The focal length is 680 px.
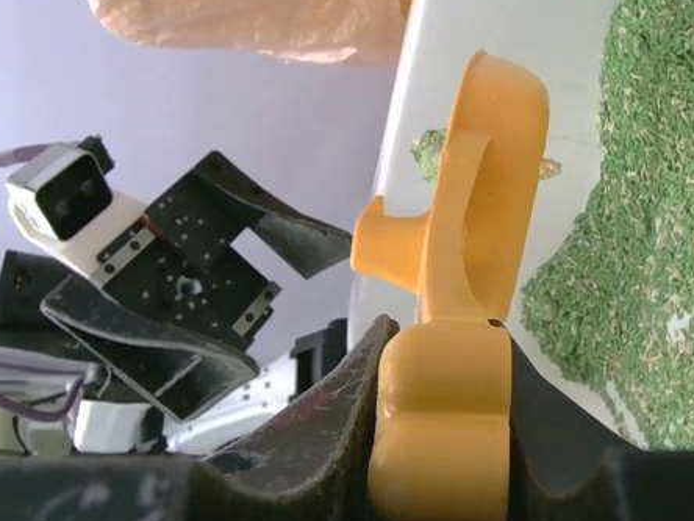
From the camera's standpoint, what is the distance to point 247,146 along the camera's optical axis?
859 mm

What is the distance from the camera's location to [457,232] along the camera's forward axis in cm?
16.0

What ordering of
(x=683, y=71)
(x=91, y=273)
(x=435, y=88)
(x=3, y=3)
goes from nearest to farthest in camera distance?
(x=683, y=71) → (x=435, y=88) → (x=91, y=273) → (x=3, y=3)

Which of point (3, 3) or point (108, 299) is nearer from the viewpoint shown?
point (108, 299)

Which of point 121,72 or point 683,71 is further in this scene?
point 121,72

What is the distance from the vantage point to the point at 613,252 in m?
0.391

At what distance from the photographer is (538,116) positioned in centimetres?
19.6

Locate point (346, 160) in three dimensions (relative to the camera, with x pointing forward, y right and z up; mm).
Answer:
(884, 2, 130)

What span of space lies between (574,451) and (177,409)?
13.53 inches

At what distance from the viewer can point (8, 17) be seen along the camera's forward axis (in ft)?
2.483

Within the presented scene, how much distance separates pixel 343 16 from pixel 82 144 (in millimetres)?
171

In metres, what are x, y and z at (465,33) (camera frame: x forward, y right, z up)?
(0.359, 0.064, 0.124)

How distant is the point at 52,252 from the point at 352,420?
375 mm

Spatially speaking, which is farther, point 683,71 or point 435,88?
point 435,88

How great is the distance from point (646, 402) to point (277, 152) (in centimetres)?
60.9

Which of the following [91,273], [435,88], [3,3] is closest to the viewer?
[435,88]

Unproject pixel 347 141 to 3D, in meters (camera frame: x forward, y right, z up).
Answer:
(0.871, 0.004, 0.152)

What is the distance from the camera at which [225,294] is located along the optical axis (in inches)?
17.41

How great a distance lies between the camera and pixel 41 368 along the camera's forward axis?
972 mm

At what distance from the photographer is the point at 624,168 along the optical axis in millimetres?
376

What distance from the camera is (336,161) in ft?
2.895

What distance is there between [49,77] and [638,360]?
2.283ft

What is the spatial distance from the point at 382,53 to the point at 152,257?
0.183 metres
